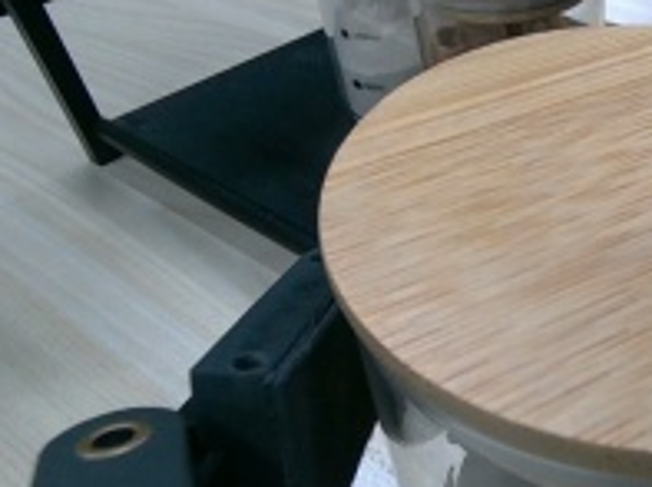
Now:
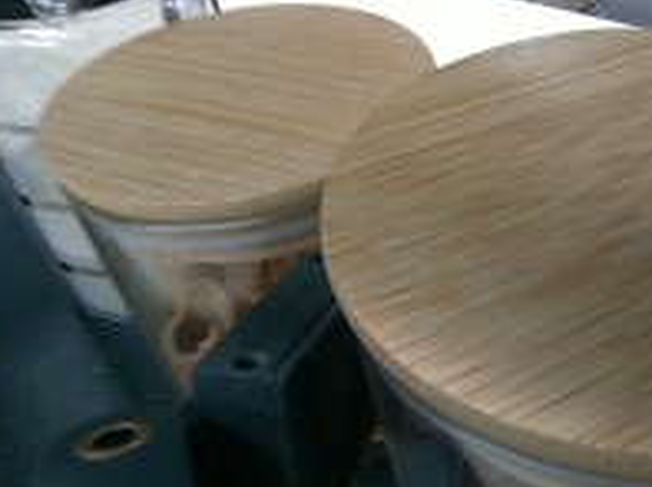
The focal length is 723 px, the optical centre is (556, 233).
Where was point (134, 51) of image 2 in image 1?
out of view
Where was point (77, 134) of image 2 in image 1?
out of view
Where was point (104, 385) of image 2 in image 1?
hidden
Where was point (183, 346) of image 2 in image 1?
hidden
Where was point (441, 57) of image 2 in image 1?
out of view
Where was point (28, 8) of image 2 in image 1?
out of view
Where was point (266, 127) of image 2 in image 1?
out of view
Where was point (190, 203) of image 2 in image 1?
out of view
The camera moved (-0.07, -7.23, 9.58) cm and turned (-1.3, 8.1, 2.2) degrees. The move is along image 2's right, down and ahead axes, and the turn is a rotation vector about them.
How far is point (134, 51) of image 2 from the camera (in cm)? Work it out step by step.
Match in image 1: out of view, so can't triangulate
Depth ≈ 13.2 cm
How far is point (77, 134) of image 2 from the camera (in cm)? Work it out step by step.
Match in image 1: out of view, so can't triangulate
Depth ≈ 11.3 cm
